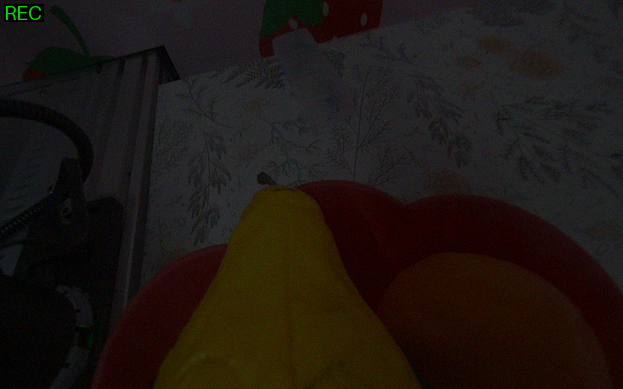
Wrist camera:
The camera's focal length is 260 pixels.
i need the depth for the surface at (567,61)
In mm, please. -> 259 mm.
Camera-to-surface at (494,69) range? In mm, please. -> The camera is 260 mm from the surface at (494,69).
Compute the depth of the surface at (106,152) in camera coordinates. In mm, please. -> I'd estimate 234 mm.
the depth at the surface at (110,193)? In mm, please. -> It's about 209 mm away.
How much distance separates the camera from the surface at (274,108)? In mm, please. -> Estimated at 254 mm.
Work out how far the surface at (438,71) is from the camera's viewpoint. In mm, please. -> Roughly 264 mm.
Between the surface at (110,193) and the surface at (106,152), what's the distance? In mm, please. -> Somewhere around 49 mm.
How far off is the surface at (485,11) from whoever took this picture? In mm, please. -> 310 mm or so.
